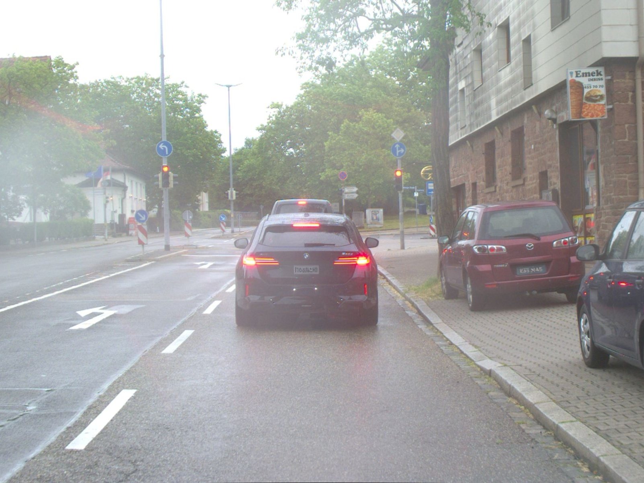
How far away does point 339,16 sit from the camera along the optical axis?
24.9 metres

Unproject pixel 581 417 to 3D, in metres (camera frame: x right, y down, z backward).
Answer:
(1.80, 1.21, -9.59)

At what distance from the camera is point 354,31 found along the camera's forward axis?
2516cm

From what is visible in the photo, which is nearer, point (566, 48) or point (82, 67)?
point (566, 48)

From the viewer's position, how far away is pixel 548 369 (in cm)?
1236

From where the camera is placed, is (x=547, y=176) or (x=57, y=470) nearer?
(x=57, y=470)

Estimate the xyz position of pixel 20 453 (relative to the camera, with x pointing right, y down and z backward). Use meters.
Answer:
(-1.87, 1.31, -8.56)

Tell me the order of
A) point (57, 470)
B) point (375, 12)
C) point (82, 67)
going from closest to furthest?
point (57, 470) → point (375, 12) → point (82, 67)

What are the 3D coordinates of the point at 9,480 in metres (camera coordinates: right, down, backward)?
(-1.76, 1.33, -7.75)

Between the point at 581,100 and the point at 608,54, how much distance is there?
938 mm

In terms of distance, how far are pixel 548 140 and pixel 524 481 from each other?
2307cm

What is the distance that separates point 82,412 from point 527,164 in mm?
24096

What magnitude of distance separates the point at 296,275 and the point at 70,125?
60.6 meters

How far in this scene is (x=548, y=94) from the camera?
94.7ft

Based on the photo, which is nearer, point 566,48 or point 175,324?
point 175,324

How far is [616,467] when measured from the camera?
784 centimetres

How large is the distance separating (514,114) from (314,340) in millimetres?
16803

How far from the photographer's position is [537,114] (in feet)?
103

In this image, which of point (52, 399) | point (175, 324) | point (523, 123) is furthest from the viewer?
point (523, 123)

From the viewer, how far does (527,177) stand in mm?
33224

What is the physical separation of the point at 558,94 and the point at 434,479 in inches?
838

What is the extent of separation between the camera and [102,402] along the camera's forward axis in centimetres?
1110

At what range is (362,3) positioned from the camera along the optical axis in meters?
24.3
